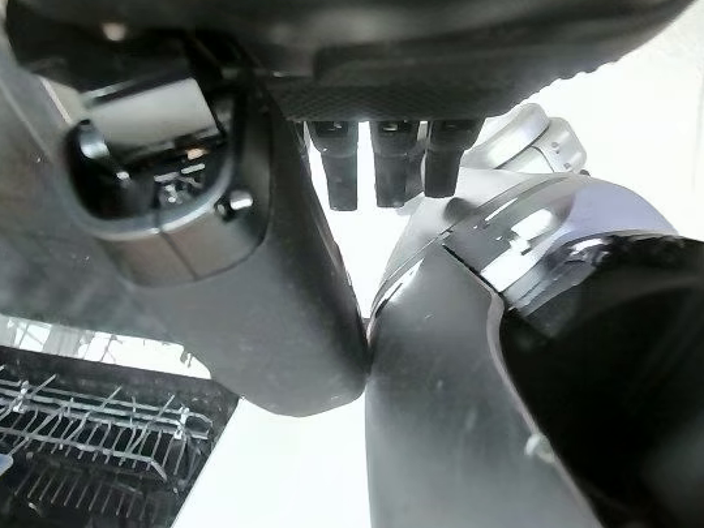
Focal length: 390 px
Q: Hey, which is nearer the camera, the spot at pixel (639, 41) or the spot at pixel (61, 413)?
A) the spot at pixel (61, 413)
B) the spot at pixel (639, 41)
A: B
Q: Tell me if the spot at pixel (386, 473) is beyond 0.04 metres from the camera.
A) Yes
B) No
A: A
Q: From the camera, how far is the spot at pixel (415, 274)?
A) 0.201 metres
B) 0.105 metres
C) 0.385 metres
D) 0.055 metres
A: B
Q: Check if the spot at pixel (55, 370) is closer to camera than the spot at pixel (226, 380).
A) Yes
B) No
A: B
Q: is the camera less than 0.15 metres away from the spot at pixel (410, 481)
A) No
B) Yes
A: B
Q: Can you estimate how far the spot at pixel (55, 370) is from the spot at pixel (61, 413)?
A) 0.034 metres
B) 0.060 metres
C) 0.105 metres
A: B
